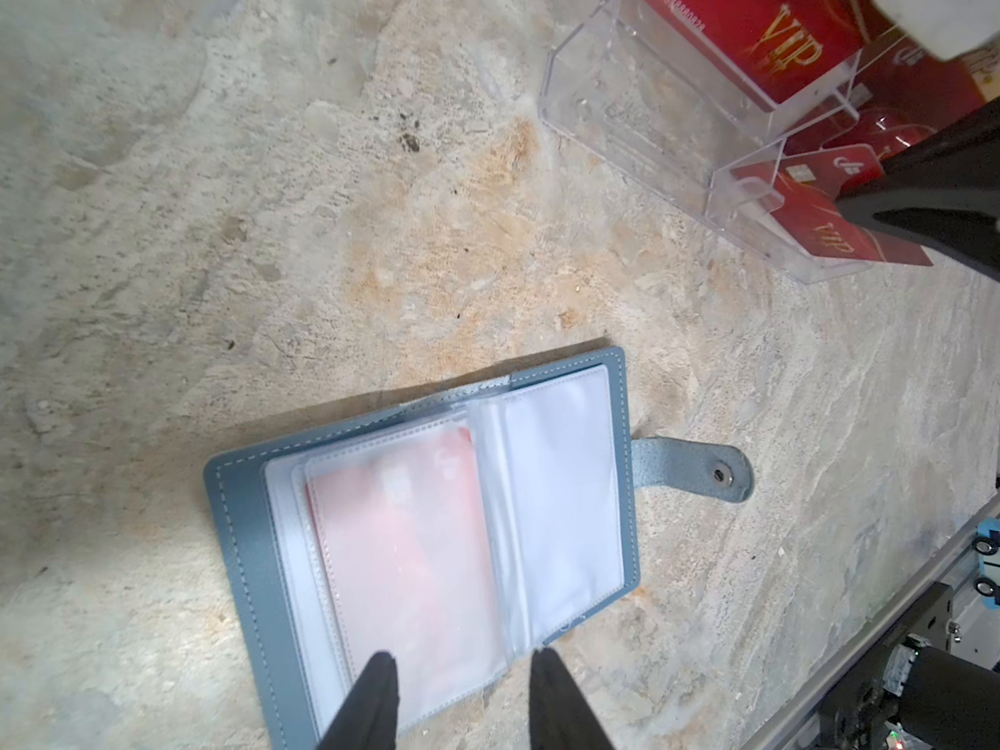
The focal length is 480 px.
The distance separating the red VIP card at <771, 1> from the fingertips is 21.6 centimetres.
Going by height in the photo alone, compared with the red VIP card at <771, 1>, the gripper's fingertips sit lower.
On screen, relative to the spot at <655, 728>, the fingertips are higher.
